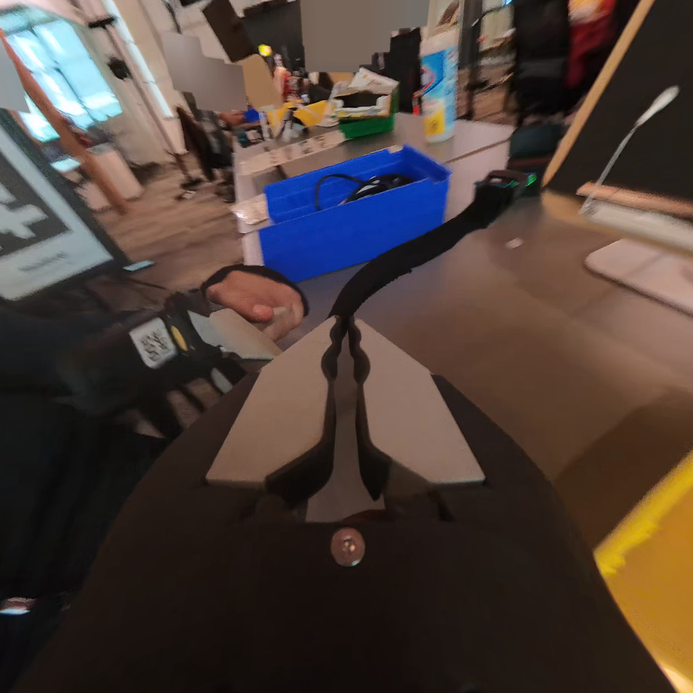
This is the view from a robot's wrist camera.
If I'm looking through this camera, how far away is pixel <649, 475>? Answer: From the lens, pixel <649, 475> is about 204 millimetres away.
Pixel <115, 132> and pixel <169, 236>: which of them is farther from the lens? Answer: Of pixel <115, 132> and pixel <169, 236>, the camera is farther from pixel <115, 132>.
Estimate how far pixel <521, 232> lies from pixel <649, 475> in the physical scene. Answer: Pixel <649, 475> and pixel <521, 232> are 357 millimetres apart.
